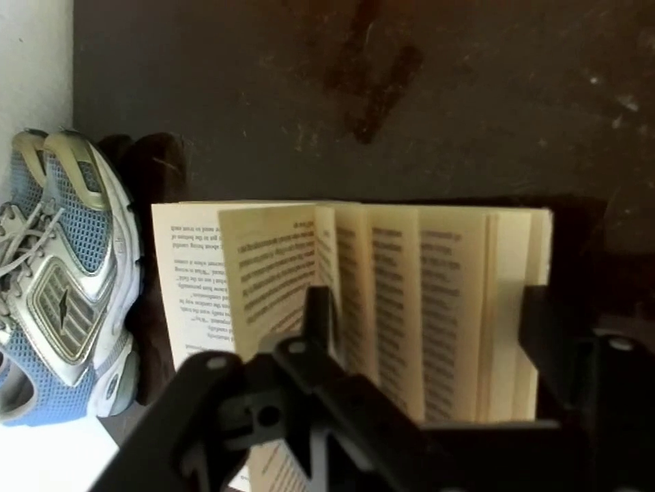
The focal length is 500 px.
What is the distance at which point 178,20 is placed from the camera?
0.384 metres

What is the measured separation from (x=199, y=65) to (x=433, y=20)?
20.3cm

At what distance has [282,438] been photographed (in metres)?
0.120

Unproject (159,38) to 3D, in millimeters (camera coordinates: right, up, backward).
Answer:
(-135, 167, -407)

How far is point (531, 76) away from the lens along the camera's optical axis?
0.195m

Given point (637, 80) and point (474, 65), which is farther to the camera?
point (474, 65)

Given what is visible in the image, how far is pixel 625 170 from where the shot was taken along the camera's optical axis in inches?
6.86

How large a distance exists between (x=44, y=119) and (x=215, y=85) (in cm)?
33.2

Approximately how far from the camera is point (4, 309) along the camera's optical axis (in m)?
0.409

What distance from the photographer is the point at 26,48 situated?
0.548 meters

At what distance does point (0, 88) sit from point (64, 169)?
0.207 m

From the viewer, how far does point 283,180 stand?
313mm

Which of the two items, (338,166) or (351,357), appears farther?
(338,166)

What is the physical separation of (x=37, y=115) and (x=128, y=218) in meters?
0.240

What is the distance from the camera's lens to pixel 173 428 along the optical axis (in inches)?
3.69

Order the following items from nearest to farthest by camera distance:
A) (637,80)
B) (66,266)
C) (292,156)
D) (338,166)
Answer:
(637,80), (338,166), (292,156), (66,266)

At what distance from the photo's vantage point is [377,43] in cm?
24.9

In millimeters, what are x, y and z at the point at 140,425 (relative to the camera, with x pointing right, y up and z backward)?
(-36, -34, -96)

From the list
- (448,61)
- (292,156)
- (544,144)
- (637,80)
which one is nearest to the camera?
(637,80)

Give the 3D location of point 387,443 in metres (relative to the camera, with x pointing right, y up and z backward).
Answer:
(0.010, -0.033, -0.082)

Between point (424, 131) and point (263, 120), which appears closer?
point (424, 131)

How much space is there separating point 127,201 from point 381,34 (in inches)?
11.15

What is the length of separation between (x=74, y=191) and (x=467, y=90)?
1.121ft
